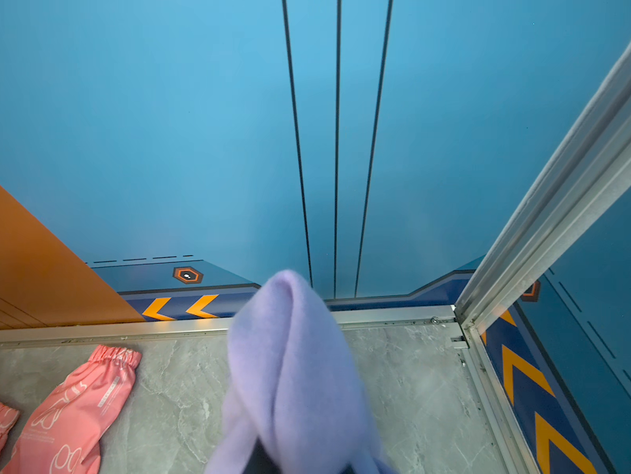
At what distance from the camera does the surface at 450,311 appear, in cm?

The surface at 450,311 sits about 48.1 centimetres away.

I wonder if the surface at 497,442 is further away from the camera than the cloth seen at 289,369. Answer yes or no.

Yes.

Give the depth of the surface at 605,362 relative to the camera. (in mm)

Somewhere near 287 millimetres.

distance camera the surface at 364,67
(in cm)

It's roughly 20.8 centimetres from the lens.

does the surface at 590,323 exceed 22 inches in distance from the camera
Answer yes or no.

No.

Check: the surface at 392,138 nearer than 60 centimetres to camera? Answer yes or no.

Yes.

